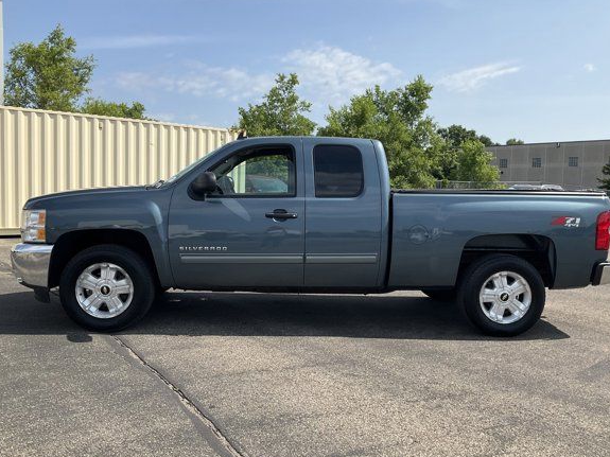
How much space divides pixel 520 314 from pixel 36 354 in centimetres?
435

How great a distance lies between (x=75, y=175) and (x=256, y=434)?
12271 millimetres

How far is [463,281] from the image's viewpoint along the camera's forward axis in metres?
5.73

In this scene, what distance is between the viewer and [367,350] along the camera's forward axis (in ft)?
16.9

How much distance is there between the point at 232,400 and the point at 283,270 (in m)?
1.93

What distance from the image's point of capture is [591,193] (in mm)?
5924

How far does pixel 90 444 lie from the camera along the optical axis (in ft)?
10.4

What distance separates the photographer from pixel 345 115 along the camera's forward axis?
3924cm

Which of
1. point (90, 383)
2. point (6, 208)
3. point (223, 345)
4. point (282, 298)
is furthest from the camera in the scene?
point (6, 208)

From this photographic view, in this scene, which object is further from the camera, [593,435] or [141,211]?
[141,211]

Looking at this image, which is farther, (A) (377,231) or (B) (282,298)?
(B) (282,298)

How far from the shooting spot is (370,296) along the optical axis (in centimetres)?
784

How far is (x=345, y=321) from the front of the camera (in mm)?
6260

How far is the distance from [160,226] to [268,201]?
1045mm

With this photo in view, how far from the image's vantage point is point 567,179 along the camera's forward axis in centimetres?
7368

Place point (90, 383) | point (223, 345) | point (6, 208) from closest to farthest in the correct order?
point (90, 383) < point (223, 345) < point (6, 208)

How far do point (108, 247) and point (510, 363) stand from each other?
377 centimetres

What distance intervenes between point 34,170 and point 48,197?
29.0 feet

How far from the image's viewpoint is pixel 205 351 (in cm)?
501

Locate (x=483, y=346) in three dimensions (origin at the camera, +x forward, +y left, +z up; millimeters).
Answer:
(5397, -1638, -1082)

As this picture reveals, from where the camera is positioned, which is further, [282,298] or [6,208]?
[6,208]

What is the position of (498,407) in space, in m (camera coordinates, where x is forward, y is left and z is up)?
(3.83, -1.26, -1.17)

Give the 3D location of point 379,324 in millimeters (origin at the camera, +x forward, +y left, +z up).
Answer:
(6145, -775, -1007)
